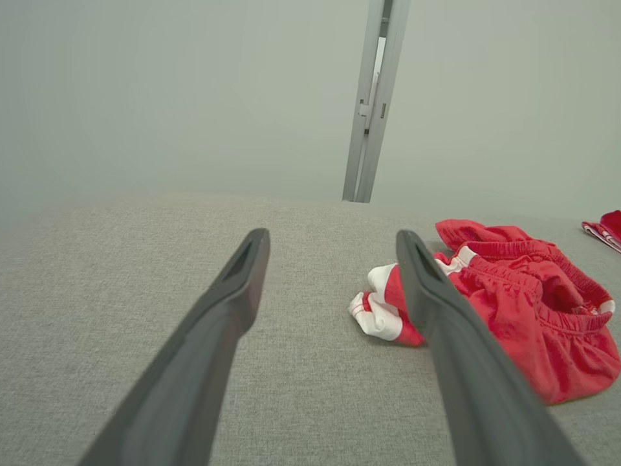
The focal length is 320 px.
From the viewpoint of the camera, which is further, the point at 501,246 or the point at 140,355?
the point at 501,246

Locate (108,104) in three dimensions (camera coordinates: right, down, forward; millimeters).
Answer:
(-465, -297, 723)

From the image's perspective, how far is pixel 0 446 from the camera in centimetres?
18.3

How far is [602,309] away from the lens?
0.946 ft

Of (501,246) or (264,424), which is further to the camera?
(501,246)

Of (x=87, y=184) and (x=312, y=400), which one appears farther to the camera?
(x=87, y=184)

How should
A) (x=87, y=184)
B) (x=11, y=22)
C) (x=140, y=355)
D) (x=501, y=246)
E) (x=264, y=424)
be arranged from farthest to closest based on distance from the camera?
(x=87, y=184) → (x=11, y=22) → (x=501, y=246) → (x=140, y=355) → (x=264, y=424)

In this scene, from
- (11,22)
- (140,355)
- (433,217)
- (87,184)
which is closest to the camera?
(140,355)

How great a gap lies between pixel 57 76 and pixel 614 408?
104.4cm

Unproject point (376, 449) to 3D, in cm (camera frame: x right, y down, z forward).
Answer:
(4.2, 13.8, 20.2)

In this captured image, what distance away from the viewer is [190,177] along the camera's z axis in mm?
817

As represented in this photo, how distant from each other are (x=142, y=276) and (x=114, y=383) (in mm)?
115

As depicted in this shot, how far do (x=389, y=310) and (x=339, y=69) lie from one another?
0.620 m

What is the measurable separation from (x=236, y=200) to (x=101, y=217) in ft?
0.582

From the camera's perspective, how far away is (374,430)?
0.211 metres

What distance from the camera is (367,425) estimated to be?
21.3cm

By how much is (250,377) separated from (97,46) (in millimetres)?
785

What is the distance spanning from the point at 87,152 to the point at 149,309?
2.280 feet

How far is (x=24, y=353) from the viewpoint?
0.234 meters

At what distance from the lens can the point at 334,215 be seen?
464 millimetres

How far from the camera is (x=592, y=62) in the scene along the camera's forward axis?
2.323 ft

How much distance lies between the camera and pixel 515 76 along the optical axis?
71.8 cm

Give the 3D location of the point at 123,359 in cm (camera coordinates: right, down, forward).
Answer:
(-13.7, 9.3, 23.7)
